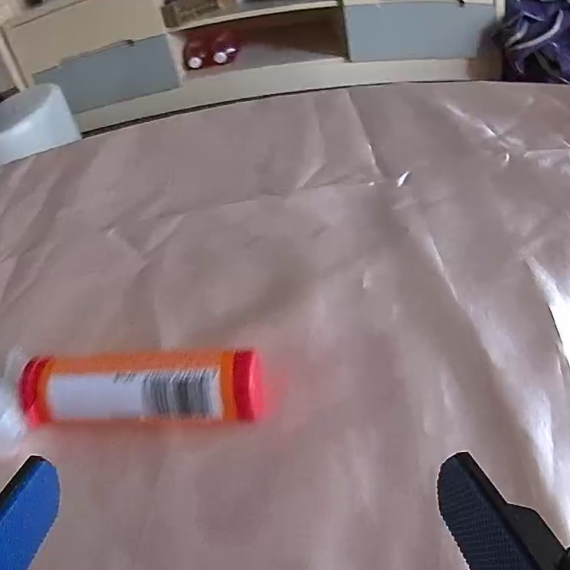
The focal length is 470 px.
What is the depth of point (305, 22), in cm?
132.7
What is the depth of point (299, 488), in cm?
15.7
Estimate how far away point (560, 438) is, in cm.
14.2
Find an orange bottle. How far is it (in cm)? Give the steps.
Position in the image: (142, 388)
Opposite edges: (138, 353), (140, 422)
Size in pixels = √((140 − 138)² + (422 − 353)²) = 69 px
Actual size ≈ 2.6 cm
Depth = focal length × actual size ÷ size in pixels = 470 × 2.6 ÷ 69 = 17.7 cm
